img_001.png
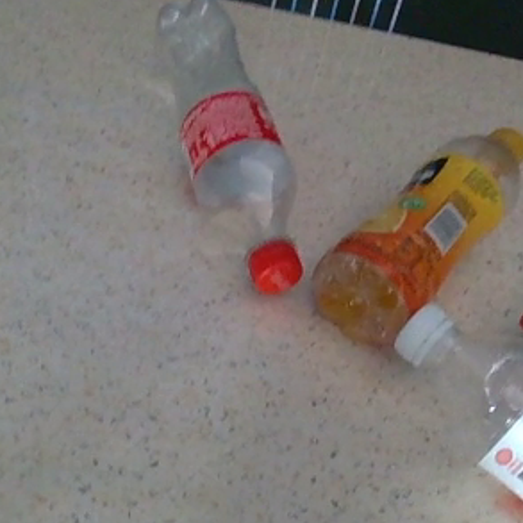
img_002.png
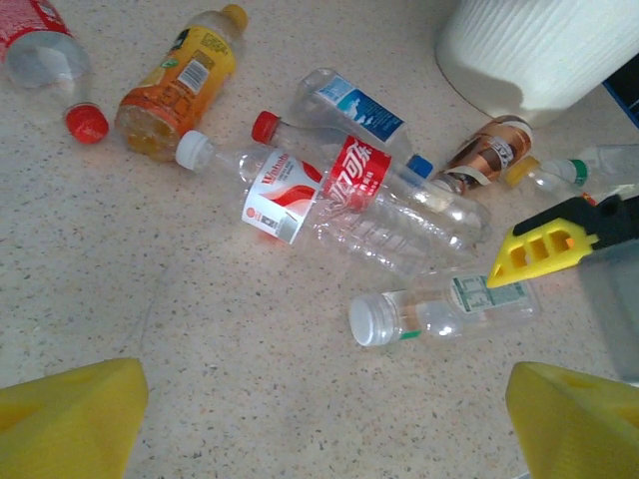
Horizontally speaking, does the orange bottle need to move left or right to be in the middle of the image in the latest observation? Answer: right
